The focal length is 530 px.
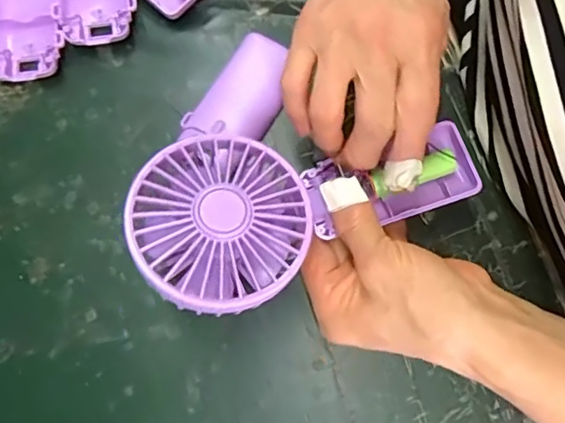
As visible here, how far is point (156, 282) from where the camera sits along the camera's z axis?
23.5cm

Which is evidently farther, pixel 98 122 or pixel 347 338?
pixel 98 122

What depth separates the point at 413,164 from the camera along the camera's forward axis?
0.825 ft

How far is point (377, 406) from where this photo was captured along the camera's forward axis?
303 mm

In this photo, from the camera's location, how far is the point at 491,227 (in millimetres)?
316

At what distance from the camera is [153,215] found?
24.4 cm

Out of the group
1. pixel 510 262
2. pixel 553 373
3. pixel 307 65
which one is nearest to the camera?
pixel 553 373

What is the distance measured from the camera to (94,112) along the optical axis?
0.34 metres

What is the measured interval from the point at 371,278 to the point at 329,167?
7.5cm

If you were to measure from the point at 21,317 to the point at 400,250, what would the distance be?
0.23 m

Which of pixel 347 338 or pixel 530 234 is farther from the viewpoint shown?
pixel 530 234

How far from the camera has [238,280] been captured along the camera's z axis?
24.0 centimetres

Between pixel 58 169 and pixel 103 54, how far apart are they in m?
0.08

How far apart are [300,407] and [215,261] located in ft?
0.39

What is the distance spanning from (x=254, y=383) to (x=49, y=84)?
22.9 centimetres

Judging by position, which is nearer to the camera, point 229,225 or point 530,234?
point 229,225

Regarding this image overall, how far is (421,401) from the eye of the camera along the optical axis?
11.85 inches

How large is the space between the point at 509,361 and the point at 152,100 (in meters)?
0.26

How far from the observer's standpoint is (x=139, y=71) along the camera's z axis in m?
0.35

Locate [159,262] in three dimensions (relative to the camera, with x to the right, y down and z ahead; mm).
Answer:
(-54, 22, 237)

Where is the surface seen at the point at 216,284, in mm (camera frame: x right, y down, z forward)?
(-29, 32, 237)

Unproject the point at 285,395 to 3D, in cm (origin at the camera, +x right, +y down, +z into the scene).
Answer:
(0.2, 10.6, 30.8)

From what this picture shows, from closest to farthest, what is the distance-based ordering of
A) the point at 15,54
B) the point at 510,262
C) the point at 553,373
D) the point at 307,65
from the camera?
the point at 553,373 < the point at 307,65 < the point at 510,262 < the point at 15,54
